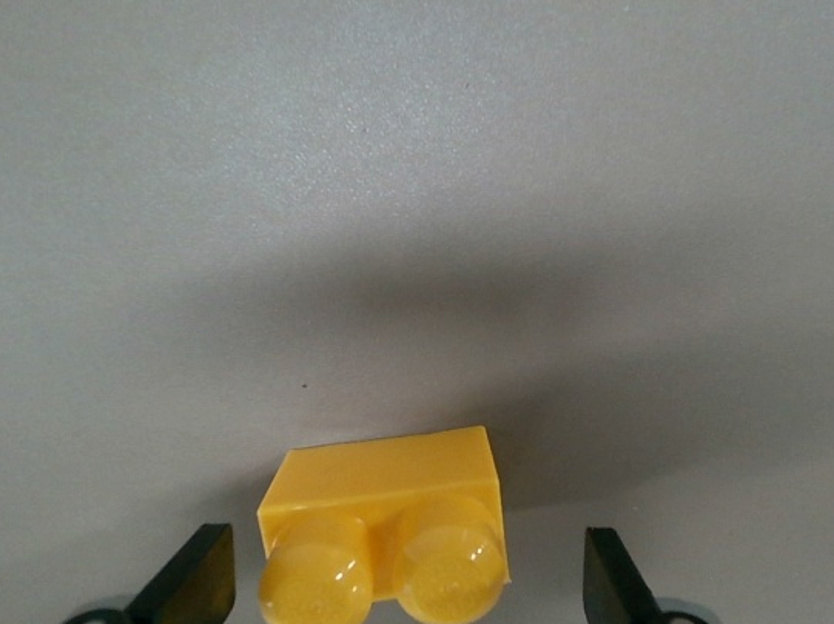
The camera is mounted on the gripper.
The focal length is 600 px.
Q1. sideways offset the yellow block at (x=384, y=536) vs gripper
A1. Left: 6 mm

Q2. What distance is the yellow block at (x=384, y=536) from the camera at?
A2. ~151 mm

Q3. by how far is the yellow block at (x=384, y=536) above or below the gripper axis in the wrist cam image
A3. Up: 7 mm

